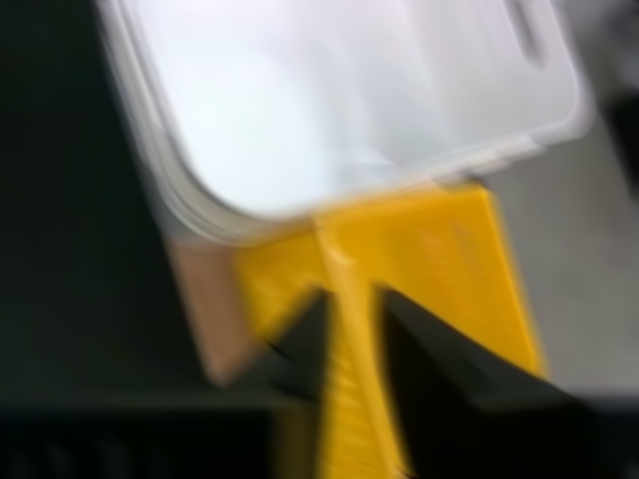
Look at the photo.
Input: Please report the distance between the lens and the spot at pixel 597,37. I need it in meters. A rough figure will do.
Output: 2.3
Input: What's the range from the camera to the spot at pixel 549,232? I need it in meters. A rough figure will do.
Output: 1.8
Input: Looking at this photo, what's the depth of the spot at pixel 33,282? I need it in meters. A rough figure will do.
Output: 0.3
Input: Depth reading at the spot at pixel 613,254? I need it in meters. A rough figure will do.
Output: 2.0
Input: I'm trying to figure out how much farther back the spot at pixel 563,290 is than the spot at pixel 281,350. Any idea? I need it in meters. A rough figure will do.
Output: 1.8
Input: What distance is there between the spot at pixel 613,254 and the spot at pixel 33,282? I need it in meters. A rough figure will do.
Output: 2.3
